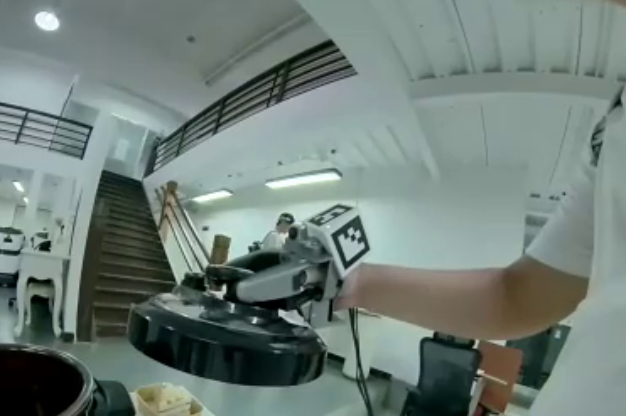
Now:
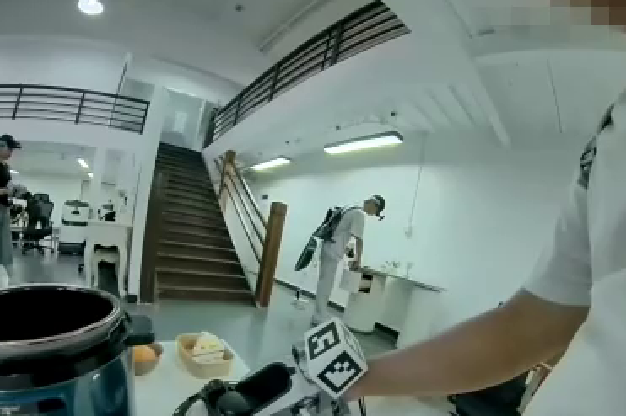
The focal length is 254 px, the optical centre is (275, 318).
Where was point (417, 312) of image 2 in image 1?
[362, 338]
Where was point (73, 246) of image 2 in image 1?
[4, 277]
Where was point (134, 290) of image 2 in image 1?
[70, 328]
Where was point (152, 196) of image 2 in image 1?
[92, 225]
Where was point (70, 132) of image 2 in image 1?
[9, 152]
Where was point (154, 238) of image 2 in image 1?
[92, 271]
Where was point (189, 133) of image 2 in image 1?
[130, 162]
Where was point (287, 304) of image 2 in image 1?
hidden
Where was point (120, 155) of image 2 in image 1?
[58, 181]
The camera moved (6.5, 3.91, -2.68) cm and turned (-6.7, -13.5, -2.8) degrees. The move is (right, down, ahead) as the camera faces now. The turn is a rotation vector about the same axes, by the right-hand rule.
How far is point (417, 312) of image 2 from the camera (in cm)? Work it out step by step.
Match in image 1: (362, 338)
Lens distortion: too large to triangulate
Depth ≈ 237.8 cm
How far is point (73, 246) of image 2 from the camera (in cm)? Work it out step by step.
Match in image 1: (4, 277)
Lens distortion: too large to triangulate
Depth ≈ 395.6 cm
